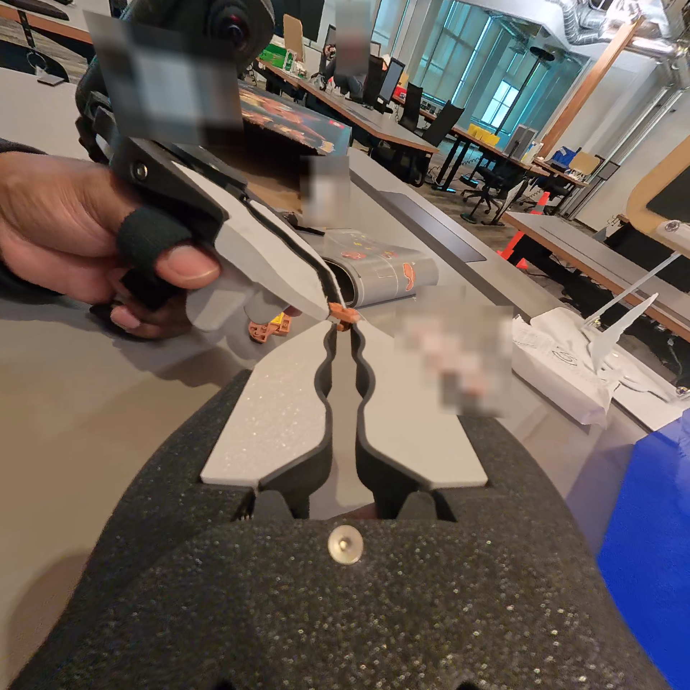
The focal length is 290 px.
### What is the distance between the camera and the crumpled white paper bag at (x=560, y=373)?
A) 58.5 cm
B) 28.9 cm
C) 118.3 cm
B

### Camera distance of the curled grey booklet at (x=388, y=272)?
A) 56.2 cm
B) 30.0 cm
B

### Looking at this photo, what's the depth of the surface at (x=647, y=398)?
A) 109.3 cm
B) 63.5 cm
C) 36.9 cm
C

